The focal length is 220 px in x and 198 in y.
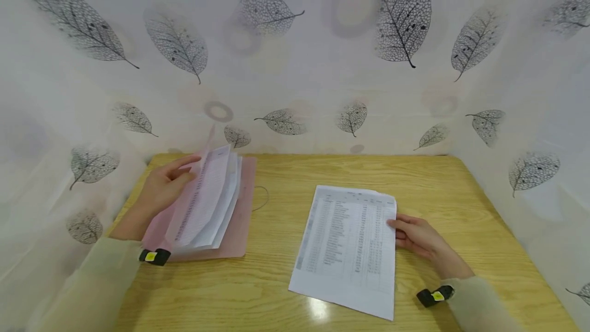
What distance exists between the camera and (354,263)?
1.582 ft

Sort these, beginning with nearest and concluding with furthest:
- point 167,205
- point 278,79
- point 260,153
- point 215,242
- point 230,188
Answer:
1. point 167,205
2. point 215,242
3. point 278,79
4. point 230,188
5. point 260,153

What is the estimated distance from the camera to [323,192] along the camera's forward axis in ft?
1.965

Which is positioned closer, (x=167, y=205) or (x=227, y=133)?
(x=167, y=205)

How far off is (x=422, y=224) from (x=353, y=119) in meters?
0.327

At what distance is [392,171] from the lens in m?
0.659

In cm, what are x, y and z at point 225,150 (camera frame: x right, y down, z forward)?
(-19.0, -4.7, 59.1)

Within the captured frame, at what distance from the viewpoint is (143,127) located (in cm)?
60.5

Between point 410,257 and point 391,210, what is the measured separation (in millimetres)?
120

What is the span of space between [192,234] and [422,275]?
48.2 cm

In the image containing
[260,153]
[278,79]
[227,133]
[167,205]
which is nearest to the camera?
[167,205]

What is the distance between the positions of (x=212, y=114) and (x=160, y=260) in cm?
38.0

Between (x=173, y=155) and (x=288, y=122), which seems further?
(x=173, y=155)

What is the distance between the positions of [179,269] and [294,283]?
251 millimetres

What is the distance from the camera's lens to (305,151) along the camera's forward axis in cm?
69.8

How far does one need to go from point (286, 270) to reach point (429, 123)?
1.850ft

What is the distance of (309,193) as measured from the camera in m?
0.609

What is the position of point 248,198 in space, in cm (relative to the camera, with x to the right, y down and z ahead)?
(-12.2, 9.3, 56.0)

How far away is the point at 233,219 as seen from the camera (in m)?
0.529

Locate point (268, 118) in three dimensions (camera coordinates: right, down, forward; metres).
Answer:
(-0.073, -0.141, 0.582)

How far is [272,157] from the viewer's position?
2.261ft

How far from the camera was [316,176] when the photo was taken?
649 millimetres

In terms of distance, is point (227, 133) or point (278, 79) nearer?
point (278, 79)
